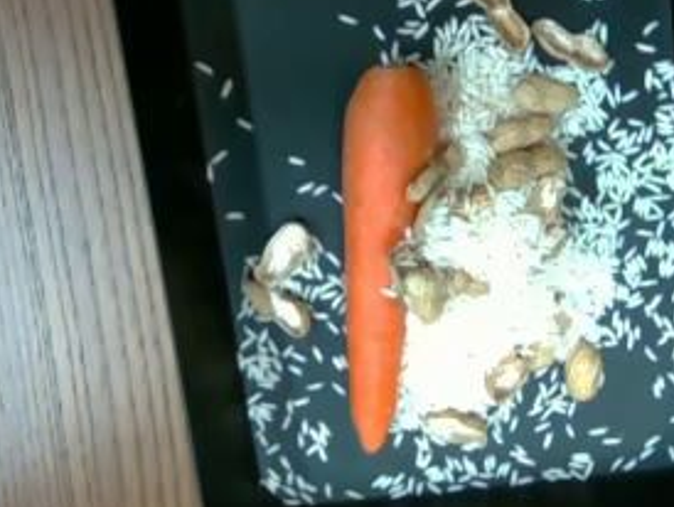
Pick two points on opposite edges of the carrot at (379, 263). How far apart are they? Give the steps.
Physical size ~ 13.5 cm
Edge pixels: (364, 448), (396, 68)
Size in the image = sqrt((396 - 364)**2 + (448 - 68)**2) = 381 px
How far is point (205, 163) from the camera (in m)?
0.286
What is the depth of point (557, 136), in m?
0.277
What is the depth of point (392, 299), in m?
0.269
